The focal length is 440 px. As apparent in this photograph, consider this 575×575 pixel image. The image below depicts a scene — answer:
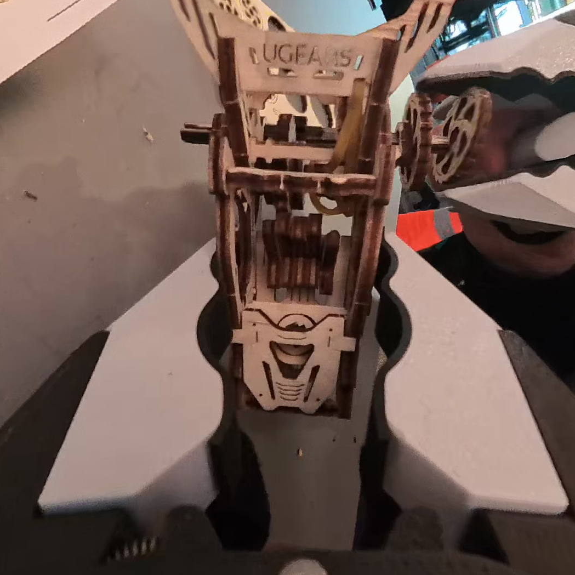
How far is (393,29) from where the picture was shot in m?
0.090

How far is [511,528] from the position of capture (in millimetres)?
58

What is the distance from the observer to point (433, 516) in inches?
2.31

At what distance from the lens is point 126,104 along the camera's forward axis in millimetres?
172

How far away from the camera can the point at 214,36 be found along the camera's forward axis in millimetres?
94

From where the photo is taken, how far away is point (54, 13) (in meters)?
0.129

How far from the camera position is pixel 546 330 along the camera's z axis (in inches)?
13.86

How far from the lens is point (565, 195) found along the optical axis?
153 millimetres

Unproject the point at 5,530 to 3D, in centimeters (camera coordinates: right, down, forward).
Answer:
(-3.7, 3.2, 6.1)

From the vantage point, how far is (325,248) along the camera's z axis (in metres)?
0.119
